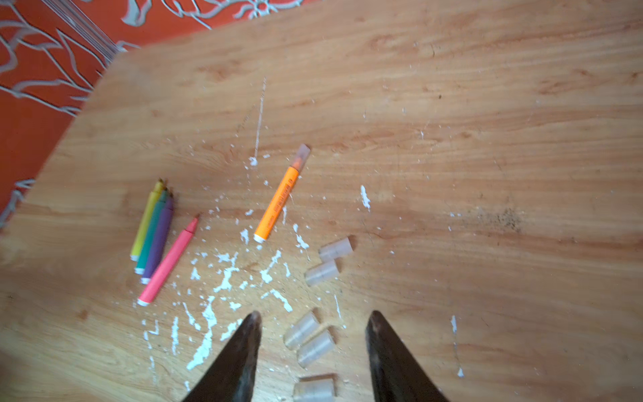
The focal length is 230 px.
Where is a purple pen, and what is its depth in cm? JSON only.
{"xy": [157, 247], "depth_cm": 31.4}
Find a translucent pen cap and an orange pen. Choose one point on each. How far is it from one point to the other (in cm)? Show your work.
Translucent pen cap: pixel (304, 151), depth ≈ 31.0 cm
Orange pen: pixel (273, 210), depth ≈ 28.2 cm
Difference in the image plane ≈ 8.3 cm
Depth difference = 31.0 − 28.2 = 2.8 cm
Total distance = √(difference in the image plane² + depth difference²) = √(8.3² + 2.8²) = 8.8 cm
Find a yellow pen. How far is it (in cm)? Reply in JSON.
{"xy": [155, 194], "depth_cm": 35.6}
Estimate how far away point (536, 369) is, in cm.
17.3
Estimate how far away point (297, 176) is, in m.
0.301
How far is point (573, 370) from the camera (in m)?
0.168
